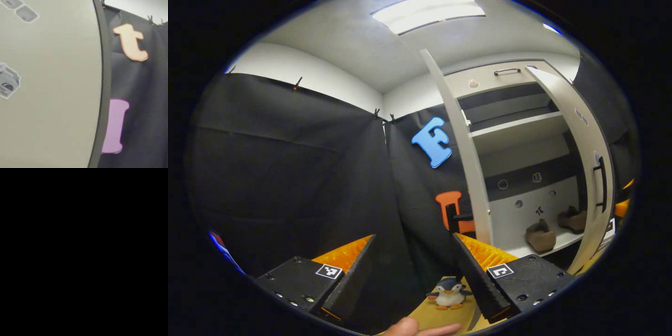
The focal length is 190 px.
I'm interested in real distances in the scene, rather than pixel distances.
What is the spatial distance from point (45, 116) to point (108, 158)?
29.28 inches

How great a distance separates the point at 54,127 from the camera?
27.4 centimetres

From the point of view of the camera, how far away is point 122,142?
0.910 metres

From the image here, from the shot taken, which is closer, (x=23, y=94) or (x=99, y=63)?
(x=23, y=94)

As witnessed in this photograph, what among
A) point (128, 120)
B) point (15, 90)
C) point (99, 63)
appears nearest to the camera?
point (15, 90)

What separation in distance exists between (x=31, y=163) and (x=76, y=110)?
0.120m

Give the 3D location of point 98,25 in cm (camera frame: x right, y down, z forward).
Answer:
(4.2, -12.6, 33.8)

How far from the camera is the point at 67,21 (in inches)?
12.34

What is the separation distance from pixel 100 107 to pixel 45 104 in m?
0.097

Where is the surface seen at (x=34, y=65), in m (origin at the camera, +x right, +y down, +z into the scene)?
(-0.074, -0.032, 0.275)

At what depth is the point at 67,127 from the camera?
282 millimetres

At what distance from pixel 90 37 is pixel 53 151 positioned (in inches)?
9.05

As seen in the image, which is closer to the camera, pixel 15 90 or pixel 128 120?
pixel 15 90

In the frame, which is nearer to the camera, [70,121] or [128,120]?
[70,121]

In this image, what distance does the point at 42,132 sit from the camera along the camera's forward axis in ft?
0.871

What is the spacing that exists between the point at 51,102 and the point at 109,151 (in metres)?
0.733

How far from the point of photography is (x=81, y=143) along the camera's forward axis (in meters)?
0.287

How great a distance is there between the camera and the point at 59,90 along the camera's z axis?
28.5cm

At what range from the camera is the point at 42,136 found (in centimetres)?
26.4

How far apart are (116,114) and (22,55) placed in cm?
73.5

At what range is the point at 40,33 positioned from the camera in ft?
0.946

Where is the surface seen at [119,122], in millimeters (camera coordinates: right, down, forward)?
(195, 204, 918)

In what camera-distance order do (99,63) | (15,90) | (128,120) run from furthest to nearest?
(128,120)
(99,63)
(15,90)
